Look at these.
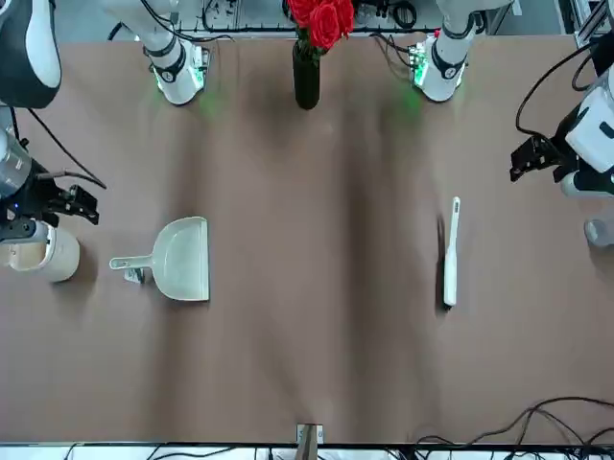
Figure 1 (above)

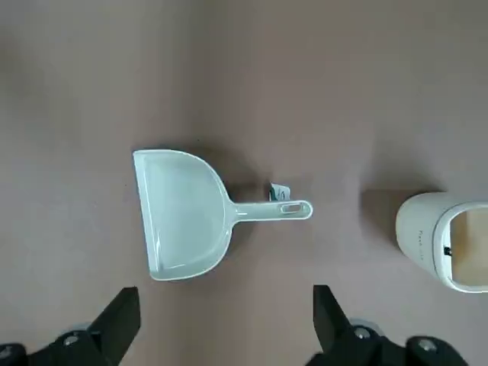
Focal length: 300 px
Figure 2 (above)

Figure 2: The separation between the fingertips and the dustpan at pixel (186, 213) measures 39 cm.
